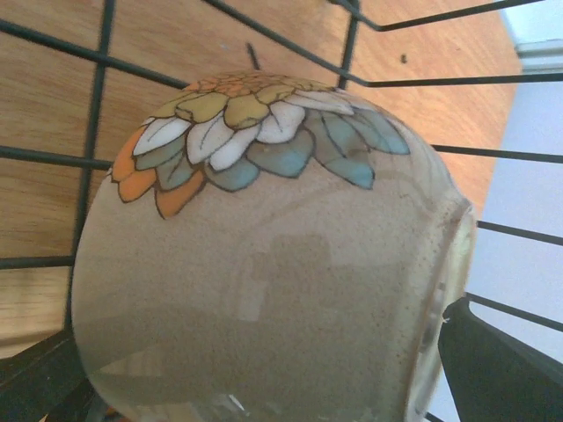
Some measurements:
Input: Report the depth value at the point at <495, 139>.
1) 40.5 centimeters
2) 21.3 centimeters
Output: 1
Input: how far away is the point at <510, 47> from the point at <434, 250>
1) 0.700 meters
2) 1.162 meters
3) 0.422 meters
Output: 3
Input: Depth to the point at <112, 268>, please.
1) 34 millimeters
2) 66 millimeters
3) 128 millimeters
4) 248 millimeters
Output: 2
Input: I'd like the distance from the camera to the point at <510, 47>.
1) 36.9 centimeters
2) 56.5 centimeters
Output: 1
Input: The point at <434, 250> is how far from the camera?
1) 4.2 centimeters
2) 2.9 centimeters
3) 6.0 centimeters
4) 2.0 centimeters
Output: 3
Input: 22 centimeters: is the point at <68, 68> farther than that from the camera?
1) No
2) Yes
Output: 1
